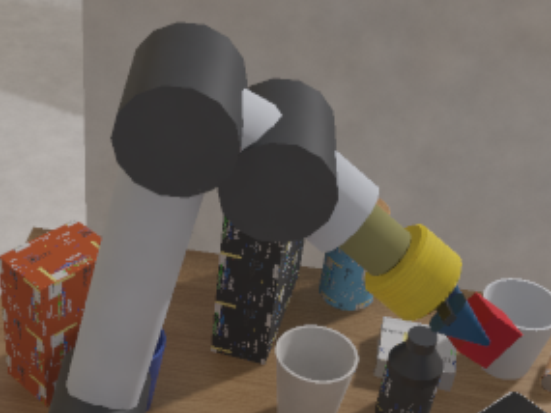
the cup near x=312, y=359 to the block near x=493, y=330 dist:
0.293 meters
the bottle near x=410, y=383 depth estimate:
0.987 meters
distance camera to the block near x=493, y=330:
0.770 meters
